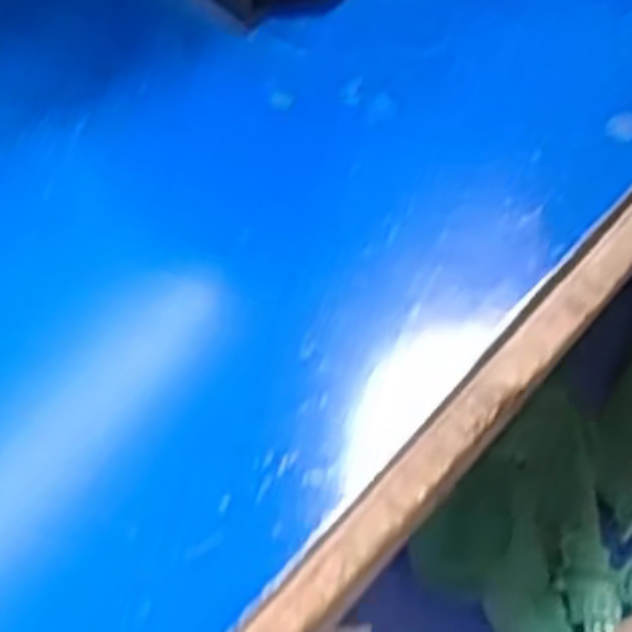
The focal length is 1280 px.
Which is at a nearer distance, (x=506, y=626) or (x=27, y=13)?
(x=27, y=13)

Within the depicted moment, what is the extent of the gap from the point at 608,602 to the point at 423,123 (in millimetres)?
176

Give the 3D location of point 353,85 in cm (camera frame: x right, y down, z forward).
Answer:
(1.0, -6.0, 33.4)

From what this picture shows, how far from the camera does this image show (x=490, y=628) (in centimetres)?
40.7

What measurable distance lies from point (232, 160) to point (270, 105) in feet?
0.059

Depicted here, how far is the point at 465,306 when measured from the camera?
31.7 cm

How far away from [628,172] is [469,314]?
54 mm

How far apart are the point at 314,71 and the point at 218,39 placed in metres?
0.028

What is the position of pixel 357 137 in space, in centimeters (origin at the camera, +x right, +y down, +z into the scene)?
(1.1, -4.6, 33.1)

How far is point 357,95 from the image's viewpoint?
0.333 metres

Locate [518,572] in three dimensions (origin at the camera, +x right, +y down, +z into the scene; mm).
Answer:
(65, 82, 411)

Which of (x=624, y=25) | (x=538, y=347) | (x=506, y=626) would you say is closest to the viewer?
(x=538, y=347)

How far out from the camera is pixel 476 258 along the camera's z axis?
31.5 centimetres

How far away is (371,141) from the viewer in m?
0.330

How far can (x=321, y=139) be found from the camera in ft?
1.088

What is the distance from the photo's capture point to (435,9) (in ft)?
1.123

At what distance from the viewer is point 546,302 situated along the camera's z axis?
0.305 metres

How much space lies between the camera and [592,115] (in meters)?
0.325

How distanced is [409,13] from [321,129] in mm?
42

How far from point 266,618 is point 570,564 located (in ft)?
0.541

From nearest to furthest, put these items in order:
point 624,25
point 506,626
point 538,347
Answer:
point 538,347
point 624,25
point 506,626

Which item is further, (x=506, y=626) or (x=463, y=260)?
(x=506, y=626)

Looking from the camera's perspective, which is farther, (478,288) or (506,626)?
(506,626)
